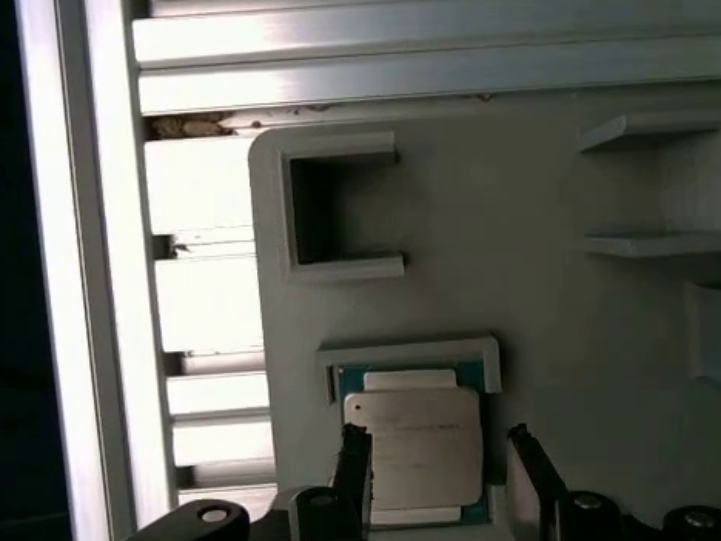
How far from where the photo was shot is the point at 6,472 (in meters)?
1.116

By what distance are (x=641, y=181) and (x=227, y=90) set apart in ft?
0.460

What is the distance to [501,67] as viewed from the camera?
0.199 metres

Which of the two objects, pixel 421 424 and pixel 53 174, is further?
pixel 53 174

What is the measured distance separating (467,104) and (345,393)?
0.103 meters

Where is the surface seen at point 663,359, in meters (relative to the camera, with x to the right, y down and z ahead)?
(0.102, 0.030, 0.198)

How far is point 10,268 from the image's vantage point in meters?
1.077

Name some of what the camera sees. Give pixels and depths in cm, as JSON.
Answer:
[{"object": "cpu", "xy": [415, 444], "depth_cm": 18.9}, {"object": "ribbed counter", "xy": [536, 23], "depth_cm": 19.7}, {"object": "grey holder", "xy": [567, 318], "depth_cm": 19.8}]

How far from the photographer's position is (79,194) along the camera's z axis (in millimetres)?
210

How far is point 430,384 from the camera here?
0.621ft

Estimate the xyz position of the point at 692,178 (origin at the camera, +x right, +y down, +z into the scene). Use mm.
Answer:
(99, -27, 173)

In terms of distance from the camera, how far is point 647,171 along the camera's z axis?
19.2 centimetres

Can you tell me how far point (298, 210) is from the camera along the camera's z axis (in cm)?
16.6

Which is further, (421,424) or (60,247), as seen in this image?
(60,247)

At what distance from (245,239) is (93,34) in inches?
3.30

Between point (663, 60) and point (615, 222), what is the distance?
0.190 feet

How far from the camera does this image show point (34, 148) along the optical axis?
0.685 ft
